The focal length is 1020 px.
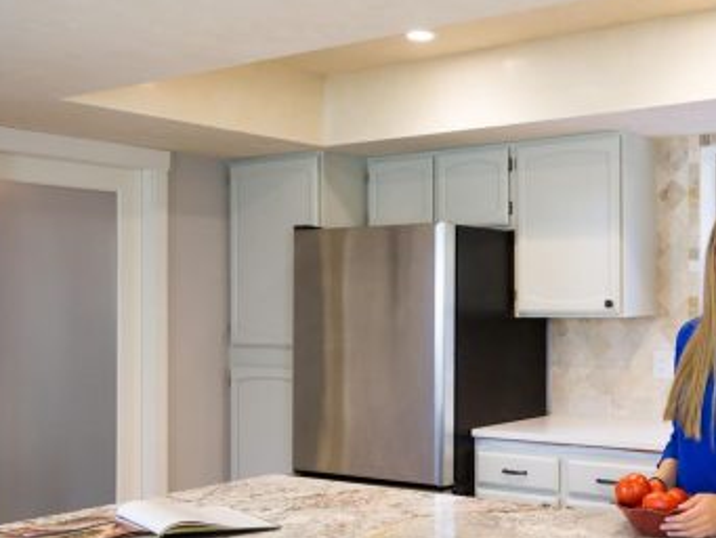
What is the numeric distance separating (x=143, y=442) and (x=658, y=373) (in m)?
2.20

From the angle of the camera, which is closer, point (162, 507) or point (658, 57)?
point (162, 507)

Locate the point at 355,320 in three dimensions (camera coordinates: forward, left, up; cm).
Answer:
(411, 1, -21)

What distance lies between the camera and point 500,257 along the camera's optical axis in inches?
161

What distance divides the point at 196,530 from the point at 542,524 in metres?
0.71

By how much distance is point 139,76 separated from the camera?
3.04m

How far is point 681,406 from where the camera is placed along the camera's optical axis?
2145 millimetres

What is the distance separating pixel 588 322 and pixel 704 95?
4.16 ft

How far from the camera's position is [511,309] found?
163 inches

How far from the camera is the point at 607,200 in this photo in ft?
12.7

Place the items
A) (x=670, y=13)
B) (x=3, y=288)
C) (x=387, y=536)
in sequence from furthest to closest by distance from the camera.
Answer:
1. (x=3, y=288)
2. (x=670, y=13)
3. (x=387, y=536)

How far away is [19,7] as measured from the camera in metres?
2.37

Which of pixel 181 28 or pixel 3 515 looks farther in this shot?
pixel 3 515

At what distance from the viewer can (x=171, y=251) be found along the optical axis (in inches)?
178

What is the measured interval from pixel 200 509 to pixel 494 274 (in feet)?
7.06

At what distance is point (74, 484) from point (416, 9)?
2.71m

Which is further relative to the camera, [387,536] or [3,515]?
[3,515]

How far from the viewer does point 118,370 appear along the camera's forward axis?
442 cm

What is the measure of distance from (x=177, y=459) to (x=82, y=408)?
506 mm

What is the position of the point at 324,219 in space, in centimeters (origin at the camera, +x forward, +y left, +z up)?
(440, 14, 21)

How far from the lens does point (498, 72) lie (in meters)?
3.82

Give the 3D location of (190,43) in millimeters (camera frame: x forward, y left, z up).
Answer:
(2685, 431, 580)

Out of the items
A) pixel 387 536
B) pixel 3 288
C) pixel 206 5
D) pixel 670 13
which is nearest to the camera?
pixel 387 536
